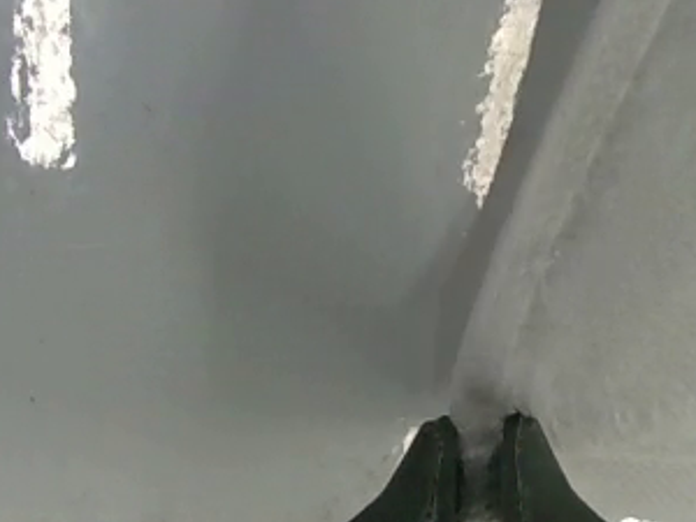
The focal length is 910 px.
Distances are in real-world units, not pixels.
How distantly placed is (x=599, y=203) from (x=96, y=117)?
0.237 feet

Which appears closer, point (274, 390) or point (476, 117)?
point (476, 117)

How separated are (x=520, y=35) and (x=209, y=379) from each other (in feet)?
0.233

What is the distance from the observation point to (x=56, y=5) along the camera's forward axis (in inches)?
4.67

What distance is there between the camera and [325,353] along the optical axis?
0.484ft

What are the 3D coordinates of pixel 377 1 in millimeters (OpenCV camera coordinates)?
(4, -33, 121)

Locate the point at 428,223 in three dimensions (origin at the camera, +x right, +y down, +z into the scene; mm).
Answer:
(12, -5, 137)

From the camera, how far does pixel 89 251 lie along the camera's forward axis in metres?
0.135

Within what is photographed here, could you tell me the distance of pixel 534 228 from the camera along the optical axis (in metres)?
0.139

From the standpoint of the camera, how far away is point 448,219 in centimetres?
13.8

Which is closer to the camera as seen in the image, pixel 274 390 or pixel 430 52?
pixel 430 52

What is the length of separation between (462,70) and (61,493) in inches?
3.75

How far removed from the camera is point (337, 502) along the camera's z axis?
164mm

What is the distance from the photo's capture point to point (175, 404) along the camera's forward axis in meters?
0.150

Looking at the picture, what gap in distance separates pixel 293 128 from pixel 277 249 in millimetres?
19

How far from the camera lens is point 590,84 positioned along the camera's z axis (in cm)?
12.8

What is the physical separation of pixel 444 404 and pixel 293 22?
0.068 m

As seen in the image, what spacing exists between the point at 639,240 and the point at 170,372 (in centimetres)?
7.6

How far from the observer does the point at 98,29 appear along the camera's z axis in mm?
120

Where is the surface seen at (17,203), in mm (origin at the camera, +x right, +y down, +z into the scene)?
(-44, -7, 131)
